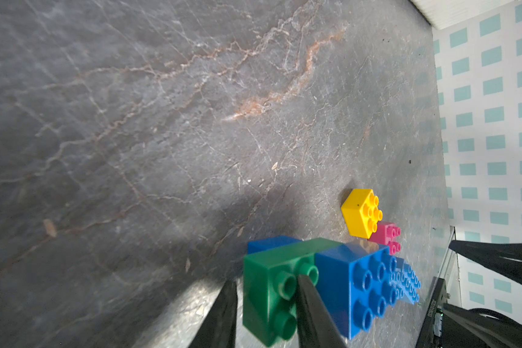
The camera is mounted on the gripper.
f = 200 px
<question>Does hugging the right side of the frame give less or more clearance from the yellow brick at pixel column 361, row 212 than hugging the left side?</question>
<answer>Less</answer>
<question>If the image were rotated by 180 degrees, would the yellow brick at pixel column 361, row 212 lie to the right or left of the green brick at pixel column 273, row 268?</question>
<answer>Left</answer>
